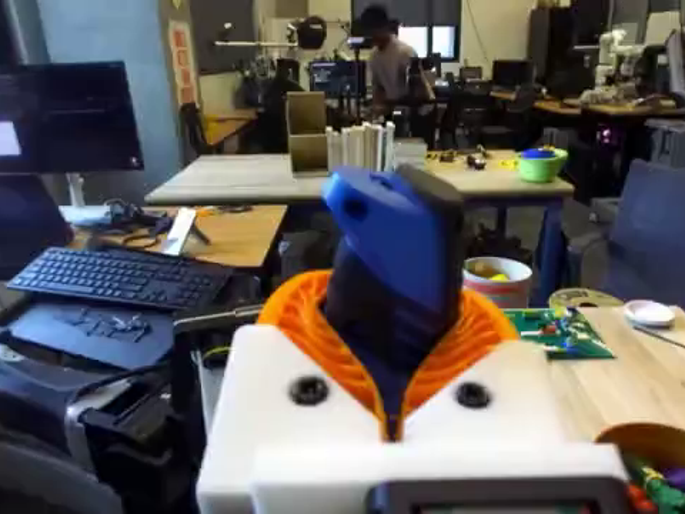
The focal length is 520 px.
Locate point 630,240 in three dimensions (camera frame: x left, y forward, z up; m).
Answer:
(-0.946, 1.659, 0.054)

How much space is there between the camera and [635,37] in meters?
4.59

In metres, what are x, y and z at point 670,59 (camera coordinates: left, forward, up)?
(-2.098, 3.194, 1.270)

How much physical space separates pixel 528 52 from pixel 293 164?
430.6 centimetres

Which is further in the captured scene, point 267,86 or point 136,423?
point 267,86

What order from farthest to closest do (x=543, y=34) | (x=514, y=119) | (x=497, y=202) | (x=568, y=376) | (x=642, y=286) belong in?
(x=543, y=34) > (x=514, y=119) > (x=497, y=202) > (x=642, y=286) > (x=568, y=376)

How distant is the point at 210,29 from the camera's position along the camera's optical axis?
3.72 metres

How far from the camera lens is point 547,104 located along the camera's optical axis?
427.2 cm

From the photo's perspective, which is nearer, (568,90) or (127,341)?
(127,341)

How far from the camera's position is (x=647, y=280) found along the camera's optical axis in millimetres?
1601

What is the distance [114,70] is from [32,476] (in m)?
1.24

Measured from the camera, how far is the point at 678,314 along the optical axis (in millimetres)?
943

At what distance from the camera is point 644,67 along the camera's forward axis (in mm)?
3899

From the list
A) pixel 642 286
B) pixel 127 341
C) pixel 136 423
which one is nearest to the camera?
pixel 136 423

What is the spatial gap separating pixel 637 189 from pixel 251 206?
1268mm

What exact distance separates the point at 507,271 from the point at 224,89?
339.6 cm

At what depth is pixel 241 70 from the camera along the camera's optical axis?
4.21 metres

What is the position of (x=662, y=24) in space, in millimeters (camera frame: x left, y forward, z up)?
(-2837, 4415, 2060)

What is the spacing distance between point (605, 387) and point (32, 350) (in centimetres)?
91.0

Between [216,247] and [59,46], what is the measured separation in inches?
74.86

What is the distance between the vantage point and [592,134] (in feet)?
13.22

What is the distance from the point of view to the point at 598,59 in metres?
4.35
